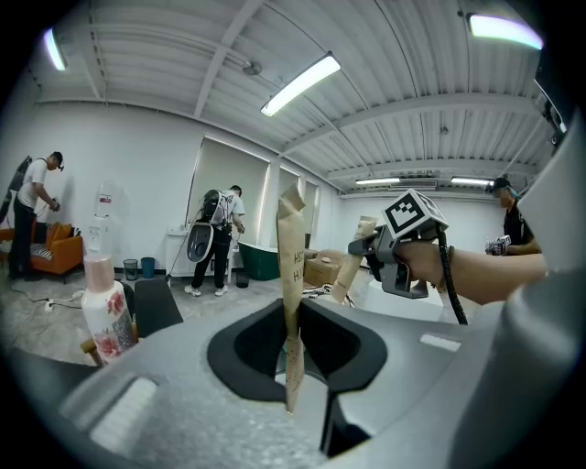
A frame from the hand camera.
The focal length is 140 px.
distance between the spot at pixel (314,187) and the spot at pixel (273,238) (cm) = 225
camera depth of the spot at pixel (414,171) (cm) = 269
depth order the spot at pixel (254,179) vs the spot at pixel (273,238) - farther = spot at pixel (273,238)
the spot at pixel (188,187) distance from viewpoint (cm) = 201
